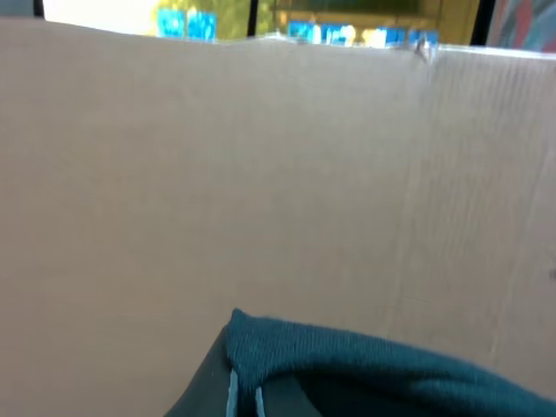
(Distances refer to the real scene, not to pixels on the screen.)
how far apart point (109, 100) and point (162, 276)
Around 8.4 in.
Please determine how far apart point (34, 389) and point (475, 73) are.
Around 26.3 in.
Point (475, 52) and point (444, 59): distance?
Around 1.3 in.
what depth is point (34, 389) at
Around 19.1 in.
Which is more close to camera, point (172, 311) or point (475, 52)?
Point (475, 52).
If I'm looking through this camera, how far away is point (475, 73)?
Around 15.9 in.
